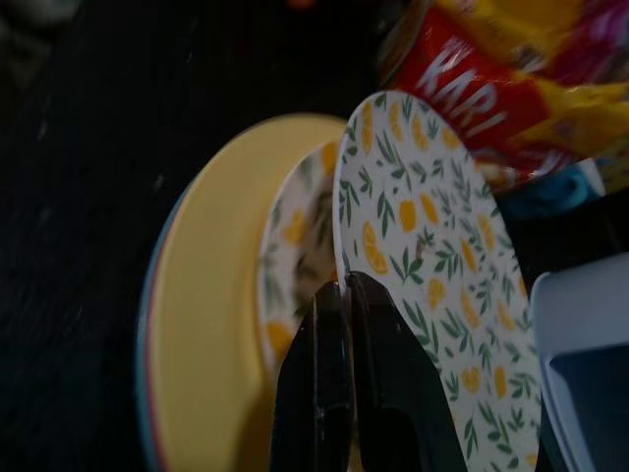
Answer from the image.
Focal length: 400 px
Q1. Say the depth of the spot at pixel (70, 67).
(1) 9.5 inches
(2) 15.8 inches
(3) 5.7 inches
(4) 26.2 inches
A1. (3)

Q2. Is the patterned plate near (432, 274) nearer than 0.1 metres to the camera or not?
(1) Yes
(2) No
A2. (2)

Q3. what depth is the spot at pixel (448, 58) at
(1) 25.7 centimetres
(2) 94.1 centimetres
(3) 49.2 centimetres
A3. (1)

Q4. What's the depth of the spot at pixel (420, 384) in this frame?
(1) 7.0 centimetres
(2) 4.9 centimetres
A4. (1)

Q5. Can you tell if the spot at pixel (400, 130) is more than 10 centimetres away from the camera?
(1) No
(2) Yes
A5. (2)

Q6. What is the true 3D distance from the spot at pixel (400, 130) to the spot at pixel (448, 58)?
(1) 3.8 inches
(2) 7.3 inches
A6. (1)

